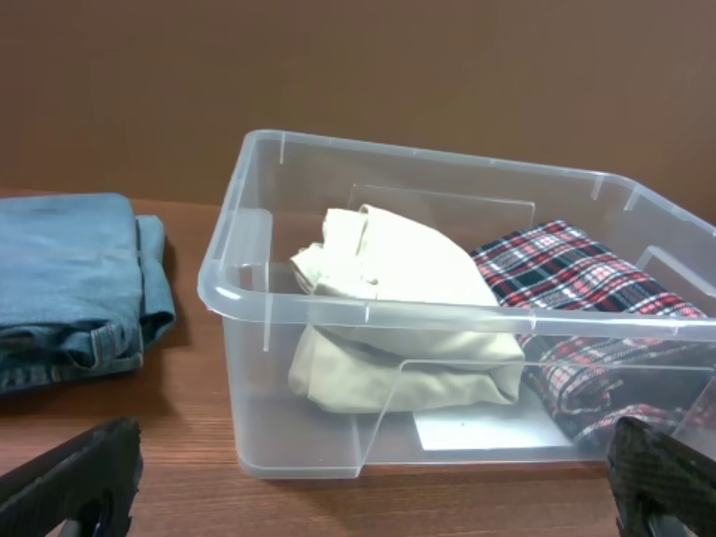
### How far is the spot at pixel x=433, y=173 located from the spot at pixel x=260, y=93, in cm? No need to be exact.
They're about 22 cm apart.

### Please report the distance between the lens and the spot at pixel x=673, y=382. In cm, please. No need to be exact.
Depth: 27 cm.

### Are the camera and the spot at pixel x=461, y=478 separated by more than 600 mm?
no

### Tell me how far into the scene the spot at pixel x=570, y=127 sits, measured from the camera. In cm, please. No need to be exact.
58 cm or so.

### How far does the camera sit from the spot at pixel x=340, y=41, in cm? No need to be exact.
The spot at pixel x=340, y=41 sits about 51 cm away.

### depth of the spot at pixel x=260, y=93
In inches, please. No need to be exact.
Close to 21 in.

